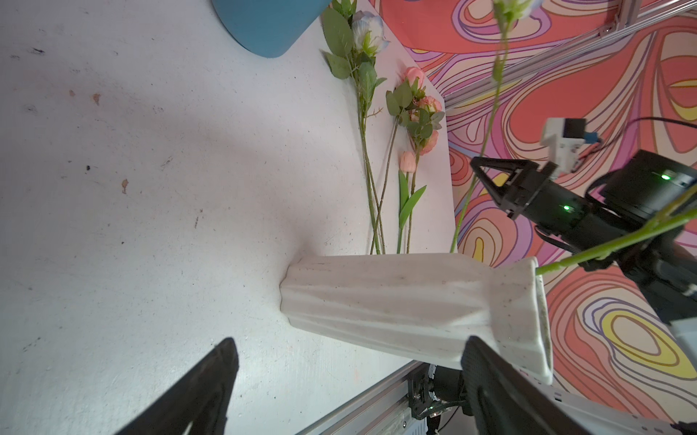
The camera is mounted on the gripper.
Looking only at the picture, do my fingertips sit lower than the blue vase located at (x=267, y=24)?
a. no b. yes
b
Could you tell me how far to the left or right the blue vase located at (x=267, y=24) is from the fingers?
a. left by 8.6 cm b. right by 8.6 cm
a
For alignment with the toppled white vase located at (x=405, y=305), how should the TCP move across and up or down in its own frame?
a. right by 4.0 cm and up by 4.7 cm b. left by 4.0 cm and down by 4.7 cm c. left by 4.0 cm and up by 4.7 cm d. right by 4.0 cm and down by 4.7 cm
d
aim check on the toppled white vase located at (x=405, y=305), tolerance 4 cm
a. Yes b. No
b
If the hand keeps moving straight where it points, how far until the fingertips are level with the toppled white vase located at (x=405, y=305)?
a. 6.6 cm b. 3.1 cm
a
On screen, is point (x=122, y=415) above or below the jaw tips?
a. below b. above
a
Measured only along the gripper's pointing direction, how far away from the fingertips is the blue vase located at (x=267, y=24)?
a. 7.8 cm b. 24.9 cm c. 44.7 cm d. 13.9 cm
b
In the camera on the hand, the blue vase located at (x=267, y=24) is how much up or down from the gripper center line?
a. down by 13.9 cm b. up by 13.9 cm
b
